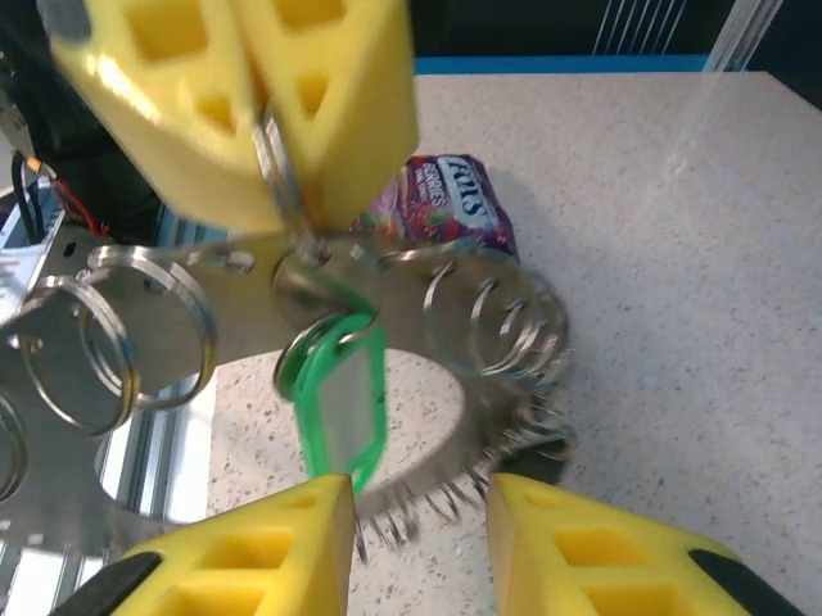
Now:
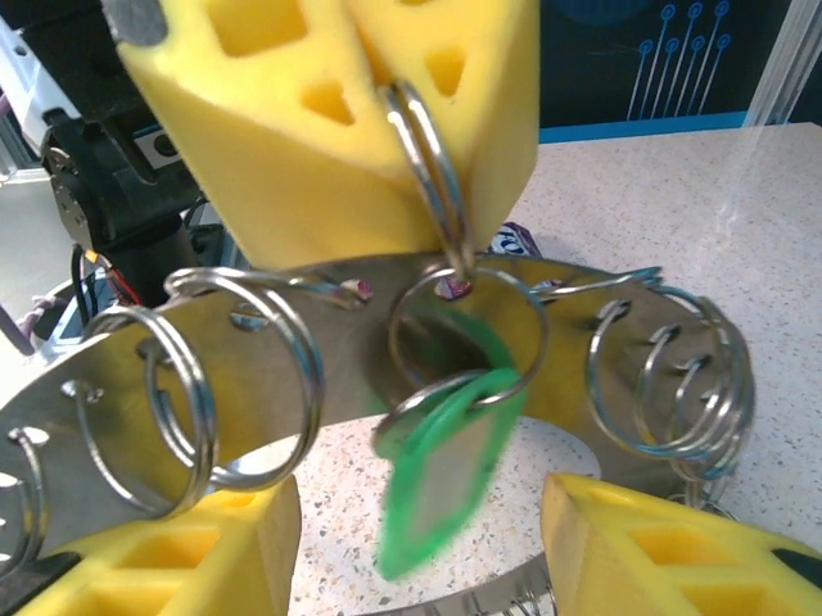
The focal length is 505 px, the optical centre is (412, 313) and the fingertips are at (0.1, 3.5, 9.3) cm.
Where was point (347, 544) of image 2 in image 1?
[293, 448]
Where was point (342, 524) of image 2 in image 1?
[289, 431]
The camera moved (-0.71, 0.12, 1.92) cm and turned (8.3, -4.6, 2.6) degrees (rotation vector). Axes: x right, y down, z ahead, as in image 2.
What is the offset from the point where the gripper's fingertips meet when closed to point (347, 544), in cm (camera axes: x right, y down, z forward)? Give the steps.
In image 1: (293, 448)
Lens distortion: small, but the parallax is too slight for a reliable depth
Depth by eye ≈ 25.9 cm
Right of the camera ≈ -3.4 cm
Down from the camera ≈ 12.0 cm
Offset = (right, down, depth) - fingertips = (-3.4, 12.0, 25.9) - (0.1, 3.5, 9.3) = (-3.5, 8.5, 16.6) cm
Between the fingers? no
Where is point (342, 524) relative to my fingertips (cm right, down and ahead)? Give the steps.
In image 1: (289, 431)
Lens distortion: small, but the parallax is too slight for a reliable depth
Depth by eye ≈ 26.8 cm
Right of the camera = (x - centre x) · depth / focal length = (342 - 412) · 26.8 / 505 = -3.7 cm
Down from the camera = (y - centre y) · depth / focal length = (524 - 313) · 26.8 / 505 = 11.2 cm
Offset = (right, down, depth) - fingertips = (-3.7, 11.2, 26.8) - (0.1, 3.5, 9.3) = (-3.8, 7.7, 17.5) cm
Between the fingers? no
